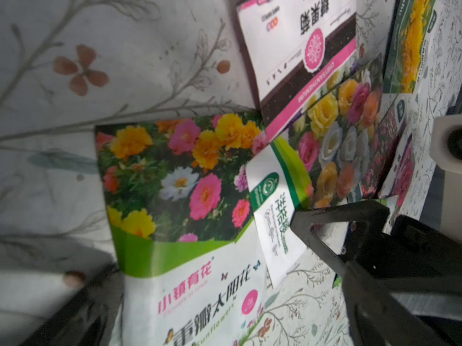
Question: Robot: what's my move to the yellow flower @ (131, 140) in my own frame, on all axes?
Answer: left 36 millimeters, up 48 millimeters and forward 17 millimeters

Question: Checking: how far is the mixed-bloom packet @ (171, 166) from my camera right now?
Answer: 101 millimeters

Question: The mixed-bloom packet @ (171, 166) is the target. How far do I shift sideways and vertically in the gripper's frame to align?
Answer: left 23 millimeters and up 34 millimeters

